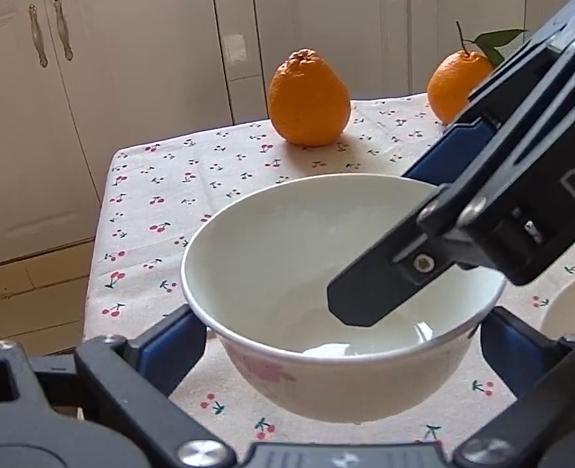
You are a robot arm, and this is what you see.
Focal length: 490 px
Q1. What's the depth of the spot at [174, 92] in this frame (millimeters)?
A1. Around 1060 millimeters.

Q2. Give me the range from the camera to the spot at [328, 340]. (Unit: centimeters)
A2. Around 17.8 centimeters.

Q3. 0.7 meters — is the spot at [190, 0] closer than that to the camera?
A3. Nope.

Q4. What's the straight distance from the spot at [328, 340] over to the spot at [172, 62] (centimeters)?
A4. Around 97.8 centimeters.

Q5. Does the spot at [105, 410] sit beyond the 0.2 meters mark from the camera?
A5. Nope.

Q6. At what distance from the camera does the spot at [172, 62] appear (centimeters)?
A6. Around 101.9 centimeters.

